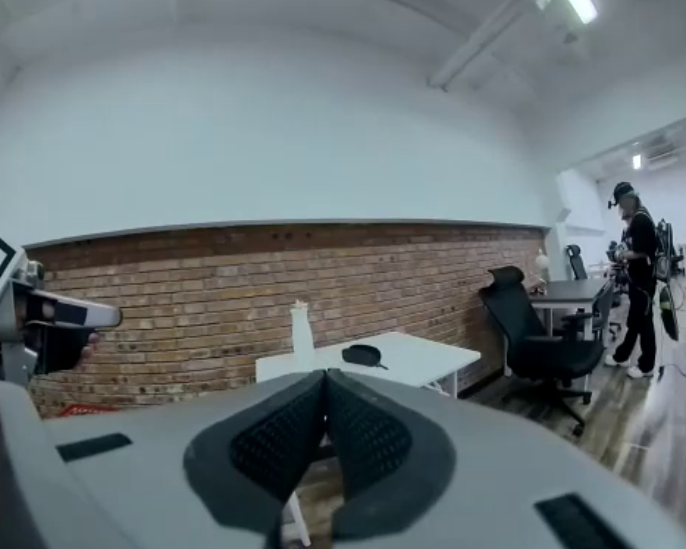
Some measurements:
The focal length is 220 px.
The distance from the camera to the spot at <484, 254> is 1.81 m.
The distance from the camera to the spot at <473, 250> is 1.76 m.
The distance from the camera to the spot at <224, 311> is 1.04 m.
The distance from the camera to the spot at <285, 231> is 1.20 m.
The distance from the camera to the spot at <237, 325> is 1.06 m.
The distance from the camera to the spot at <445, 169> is 1.54 m.
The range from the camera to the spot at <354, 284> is 1.32 m.
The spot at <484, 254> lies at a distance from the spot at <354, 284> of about 1.30 m.
